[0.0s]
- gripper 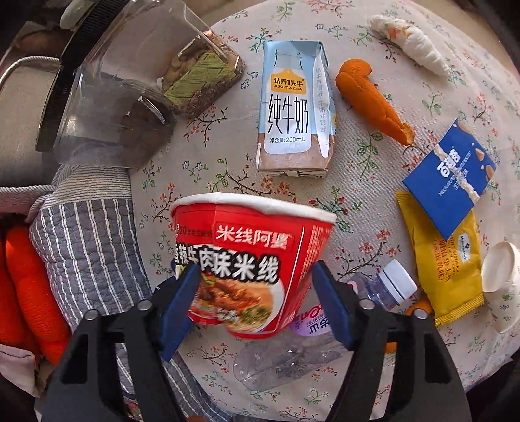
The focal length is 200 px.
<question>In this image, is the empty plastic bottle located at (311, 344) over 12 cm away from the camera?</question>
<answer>yep</answer>
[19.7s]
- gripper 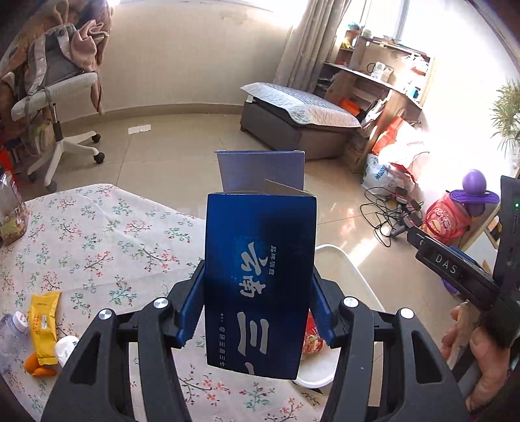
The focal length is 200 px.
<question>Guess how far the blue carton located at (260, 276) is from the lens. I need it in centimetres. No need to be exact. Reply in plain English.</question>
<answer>The distance from the camera to the blue carton located at (260, 276) is 9 cm.</answer>
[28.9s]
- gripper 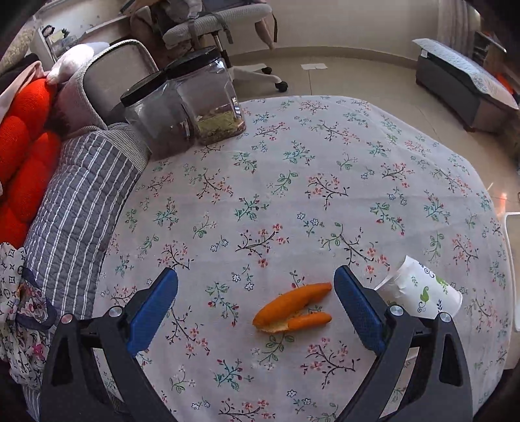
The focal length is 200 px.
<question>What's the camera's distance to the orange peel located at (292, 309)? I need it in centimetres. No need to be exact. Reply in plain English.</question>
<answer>The distance from the camera to the orange peel located at (292, 309) comes out to 17 cm.</answer>
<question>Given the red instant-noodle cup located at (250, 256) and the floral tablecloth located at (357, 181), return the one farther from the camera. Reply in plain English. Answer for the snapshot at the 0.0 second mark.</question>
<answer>When the red instant-noodle cup located at (250, 256) and the floral tablecloth located at (357, 181) are compared by camera distance, the farther is the floral tablecloth.</answer>
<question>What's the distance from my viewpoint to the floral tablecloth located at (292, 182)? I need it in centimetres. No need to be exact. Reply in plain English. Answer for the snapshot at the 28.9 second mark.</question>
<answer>The distance from the camera to the floral tablecloth located at (292, 182) comes out to 26 cm.</answer>
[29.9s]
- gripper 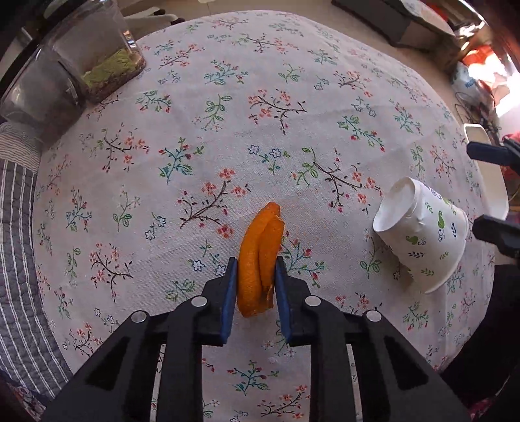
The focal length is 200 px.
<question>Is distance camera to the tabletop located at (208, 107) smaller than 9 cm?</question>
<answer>nope</answer>
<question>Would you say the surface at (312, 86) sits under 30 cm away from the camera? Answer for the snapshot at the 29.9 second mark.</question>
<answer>yep</answer>
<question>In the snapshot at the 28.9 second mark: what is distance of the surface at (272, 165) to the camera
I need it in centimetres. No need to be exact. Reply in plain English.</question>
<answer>The surface at (272, 165) is at a depth of 28 cm.</answer>
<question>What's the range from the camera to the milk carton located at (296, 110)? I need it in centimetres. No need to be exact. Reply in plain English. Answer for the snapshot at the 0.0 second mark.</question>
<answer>The camera sees the milk carton located at (296, 110) at a depth of 13 cm.</answer>
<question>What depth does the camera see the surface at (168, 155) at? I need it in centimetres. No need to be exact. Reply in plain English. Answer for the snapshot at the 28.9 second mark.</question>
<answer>The estimated depth of the surface at (168, 155) from the camera is 36 cm.</answer>
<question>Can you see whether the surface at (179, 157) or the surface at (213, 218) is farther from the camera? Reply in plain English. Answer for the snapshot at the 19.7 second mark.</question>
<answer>Looking at the surface at (179, 157) and the surface at (213, 218), the one further back is the surface at (179, 157).</answer>
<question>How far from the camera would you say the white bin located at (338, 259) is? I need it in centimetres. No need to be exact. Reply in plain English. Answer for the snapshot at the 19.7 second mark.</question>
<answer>The camera sees the white bin located at (338, 259) at a depth of 38 cm.</answer>
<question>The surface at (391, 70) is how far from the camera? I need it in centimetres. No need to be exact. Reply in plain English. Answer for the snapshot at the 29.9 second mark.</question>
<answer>The distance from the camera to the surface at (391, 70) is 19 cm.</answer>
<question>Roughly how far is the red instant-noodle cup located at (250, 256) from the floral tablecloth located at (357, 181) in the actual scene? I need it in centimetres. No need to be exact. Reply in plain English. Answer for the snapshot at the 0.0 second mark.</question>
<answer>Between the red instant-noodle cup located at (250, 256) and the floral tablecloth located at (357, 181), the distance is 10 cm.</answer>
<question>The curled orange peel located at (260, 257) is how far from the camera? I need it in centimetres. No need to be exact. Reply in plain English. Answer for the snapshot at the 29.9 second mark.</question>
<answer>The curled orange peel located at (260, 257) has a depth from the camera of 11 cm.</answer>
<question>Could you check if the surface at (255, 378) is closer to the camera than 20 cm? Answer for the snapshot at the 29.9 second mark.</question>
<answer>yep</answer>
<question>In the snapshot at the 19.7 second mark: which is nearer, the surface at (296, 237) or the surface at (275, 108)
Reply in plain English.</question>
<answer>Measured from the camera, the closer of the surface at (296, 237) and the surface at (275, 108) is the surface at (296, 237).</answer>
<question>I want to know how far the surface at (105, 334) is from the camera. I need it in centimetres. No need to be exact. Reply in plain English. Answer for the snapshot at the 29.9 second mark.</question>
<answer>The range from the camera to the surface at (105, 334) is 13 cm.</answer>
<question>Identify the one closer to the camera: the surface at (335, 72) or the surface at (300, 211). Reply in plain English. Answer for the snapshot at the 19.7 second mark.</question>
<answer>Of the surface at (335, 72) and the surface at (300, 211), the one in front from the camera's view is the surface at (300, 211).</answer>
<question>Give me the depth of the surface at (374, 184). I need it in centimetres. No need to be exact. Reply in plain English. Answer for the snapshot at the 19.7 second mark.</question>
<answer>Seen from the camera, the surface at (374, 184) lies at a depth of 112 cm.</answer>
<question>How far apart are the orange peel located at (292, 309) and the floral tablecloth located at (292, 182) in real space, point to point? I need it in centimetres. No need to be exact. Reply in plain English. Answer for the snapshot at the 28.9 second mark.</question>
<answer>The straight-line distance between the orange peel located at (292, 309) and the floral tablecloth located at (292, 182) is 16 cm.</answer>
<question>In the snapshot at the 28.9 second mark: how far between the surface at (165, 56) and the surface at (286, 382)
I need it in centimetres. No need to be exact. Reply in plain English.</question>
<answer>The segment joining the surface at (165, 56) and the surface at (286, 382) has a length of 136 cm.</answer>
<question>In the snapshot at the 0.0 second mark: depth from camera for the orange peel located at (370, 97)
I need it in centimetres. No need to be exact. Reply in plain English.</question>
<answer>The orange peel located at (370, 97) has a depth from the camera of 11 cm.</answer>
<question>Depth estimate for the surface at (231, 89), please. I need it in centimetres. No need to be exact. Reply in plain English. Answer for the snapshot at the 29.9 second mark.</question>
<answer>Measured from the camera, the surface at (231, 89) is 17 cm away.</answer>
